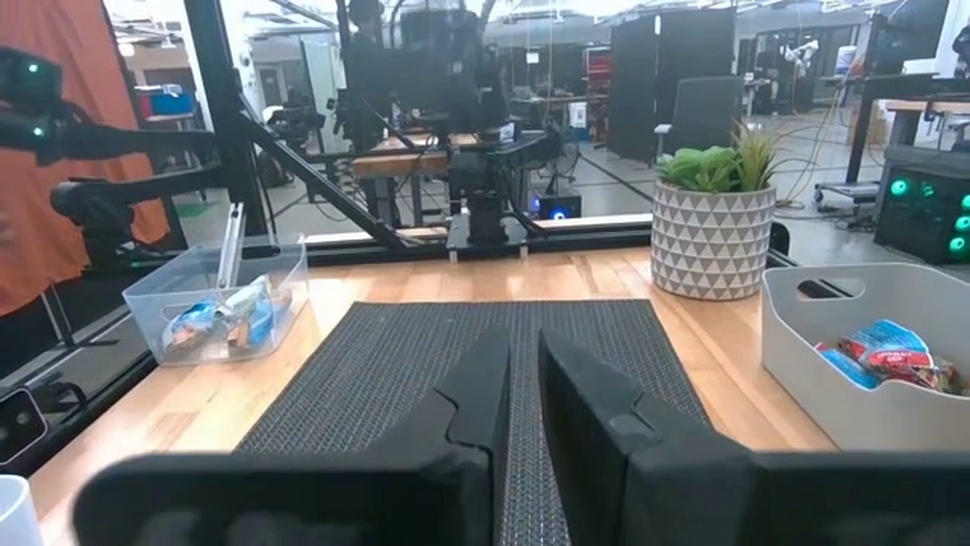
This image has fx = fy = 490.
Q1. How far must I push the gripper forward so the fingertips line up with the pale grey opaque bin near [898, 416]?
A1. 13.5 cm from the fingertips.

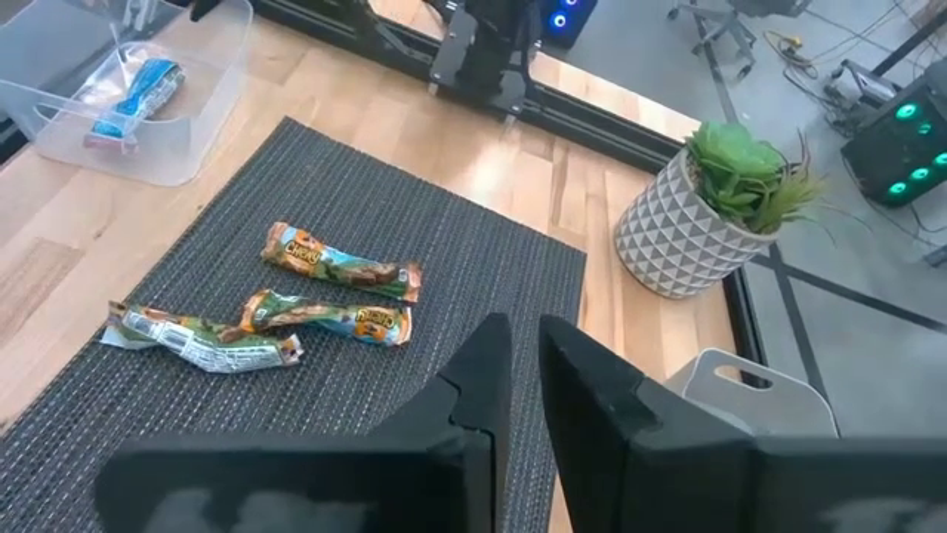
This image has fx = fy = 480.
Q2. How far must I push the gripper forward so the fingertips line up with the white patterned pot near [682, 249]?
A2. 36.7 cm from the fingertips.

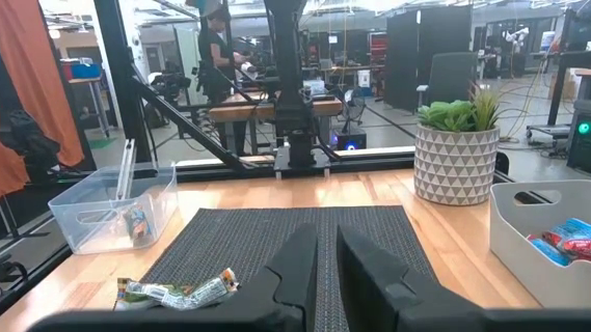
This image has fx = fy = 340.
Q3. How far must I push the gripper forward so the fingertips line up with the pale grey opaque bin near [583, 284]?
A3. 13.5 cm from the fingertips.

